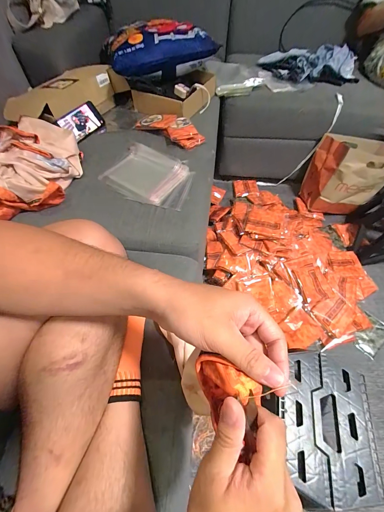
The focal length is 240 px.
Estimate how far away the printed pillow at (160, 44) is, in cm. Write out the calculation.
Opposite edges: (102, 48), (219, 47)
True span across the view ≈ 40.3 cm
Span in pixels = √((219 - 102)² + (48 - 47)²) = 117 px
Depth = focal length × true span / span in pixels = 240 × 40.3 / 117 = 82.7 cm
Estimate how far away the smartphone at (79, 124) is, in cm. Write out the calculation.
Opposite edges: (55, 124), (93, 104)
True span across the view ≈ 13.7 cm
Span in pixels = √((93 - 55)² + (124 - 104)²) = 43 px
Depth = focal length × true span / span in pixels = 240 × 13.7 / 43 = 76.5 cm
